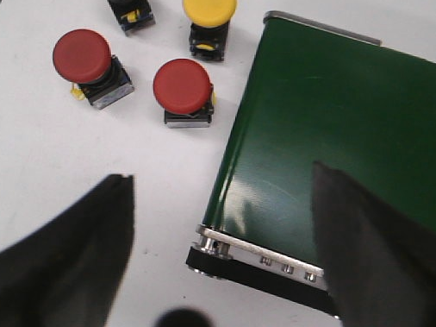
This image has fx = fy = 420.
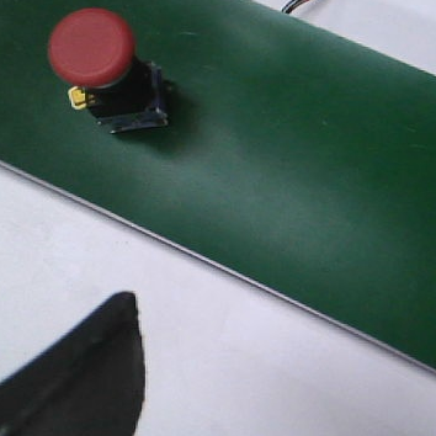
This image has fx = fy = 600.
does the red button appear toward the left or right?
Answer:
left
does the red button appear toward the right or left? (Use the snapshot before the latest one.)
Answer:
left
